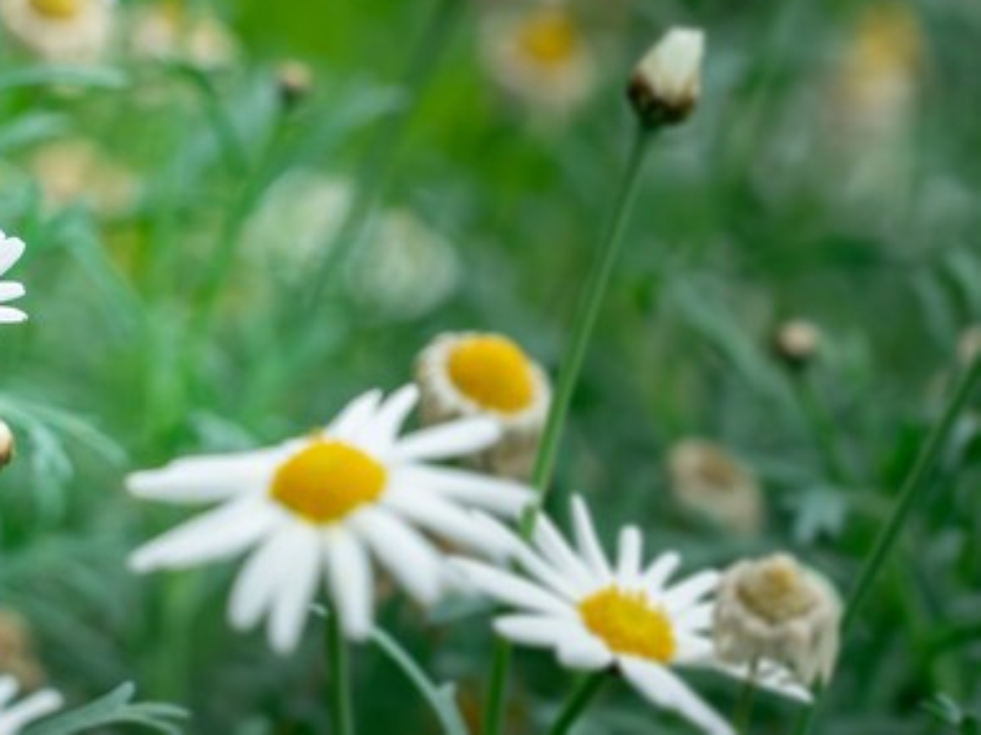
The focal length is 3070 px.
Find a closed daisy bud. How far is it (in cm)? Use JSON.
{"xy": [777, 617], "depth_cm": 35.3}
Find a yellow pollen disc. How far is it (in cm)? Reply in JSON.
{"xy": [327, 481], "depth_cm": 32.0}
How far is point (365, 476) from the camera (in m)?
0.322
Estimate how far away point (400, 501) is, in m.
0.319
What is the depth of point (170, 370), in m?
0.482
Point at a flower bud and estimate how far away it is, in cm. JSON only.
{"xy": [668, 79], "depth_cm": 36.3}
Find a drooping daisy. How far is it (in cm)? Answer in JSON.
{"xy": [332, 513], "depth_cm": 31.8}
